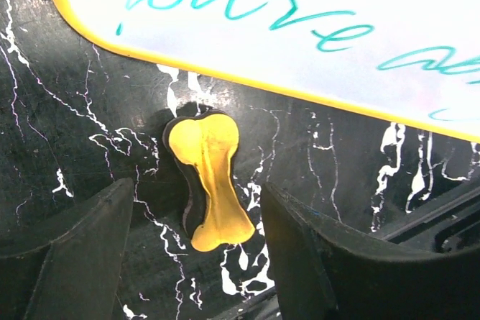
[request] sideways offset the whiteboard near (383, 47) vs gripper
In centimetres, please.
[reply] 6.8 right
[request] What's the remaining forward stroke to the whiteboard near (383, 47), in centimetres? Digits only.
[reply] 1.7
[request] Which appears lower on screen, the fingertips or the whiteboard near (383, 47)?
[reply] the fingertips
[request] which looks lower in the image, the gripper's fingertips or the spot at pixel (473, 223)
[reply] the spot at pixel (473, 223)
